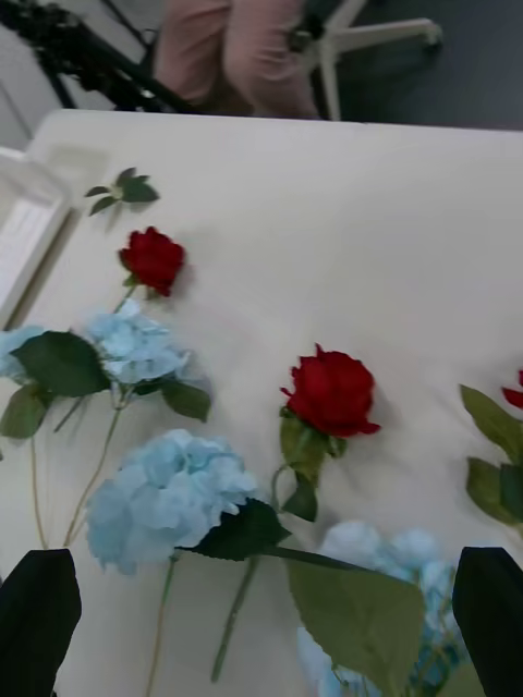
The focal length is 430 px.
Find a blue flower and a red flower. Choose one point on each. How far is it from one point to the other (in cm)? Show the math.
Blue flower: at (158, 497), depth ≈ 35.7 cm
Red flower: at (332, 393), depth ≈ 33.6 cm
Difference in the image plane ≈ 16.7 cm
Depth difference = 35.7 - 33.6 = 2.1 cm
Total distance = sqrt(difference in the image plane^2 + depth difference^2) = sqrt(16.7^2 + 2.1^2) = 16.8 cm
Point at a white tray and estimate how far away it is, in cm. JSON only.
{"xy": [32, 207], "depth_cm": 88.0}
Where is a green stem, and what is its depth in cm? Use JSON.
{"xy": [215, 676], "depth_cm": 37.8}
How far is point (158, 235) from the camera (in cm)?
53.7
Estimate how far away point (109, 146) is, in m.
0.801
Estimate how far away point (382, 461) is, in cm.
35.8
